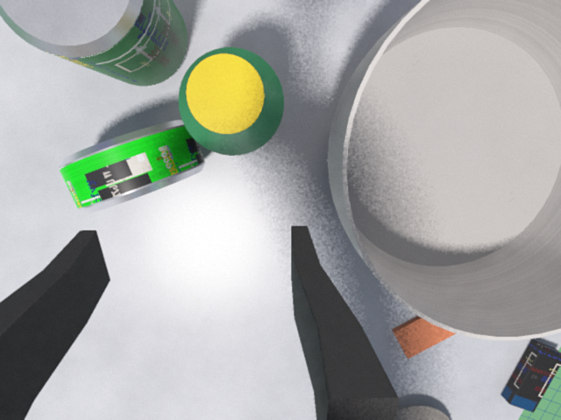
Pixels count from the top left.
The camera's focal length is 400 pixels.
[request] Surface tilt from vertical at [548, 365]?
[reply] Approx. 90°
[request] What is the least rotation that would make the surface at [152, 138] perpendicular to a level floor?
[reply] Approx. 54°
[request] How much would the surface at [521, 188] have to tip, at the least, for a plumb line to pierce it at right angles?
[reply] Approx. 0°
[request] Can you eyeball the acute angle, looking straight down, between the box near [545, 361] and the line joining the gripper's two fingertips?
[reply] Approx. 67°
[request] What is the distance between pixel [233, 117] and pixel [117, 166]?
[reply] Approx. 9 centimeters
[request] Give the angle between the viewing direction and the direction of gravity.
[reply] Approx. 12°
